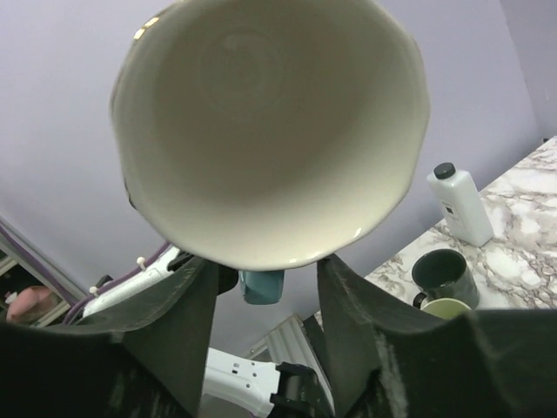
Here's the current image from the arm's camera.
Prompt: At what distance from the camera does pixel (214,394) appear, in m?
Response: ~0.50 m.

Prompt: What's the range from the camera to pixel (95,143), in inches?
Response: ~24 in.

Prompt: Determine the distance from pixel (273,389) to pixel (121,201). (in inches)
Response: ~17 in.

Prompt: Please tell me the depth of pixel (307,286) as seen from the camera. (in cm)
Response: ~81 cm.

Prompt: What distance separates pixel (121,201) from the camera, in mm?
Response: ~662 mm.

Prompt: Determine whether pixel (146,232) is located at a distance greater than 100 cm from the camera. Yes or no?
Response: No.

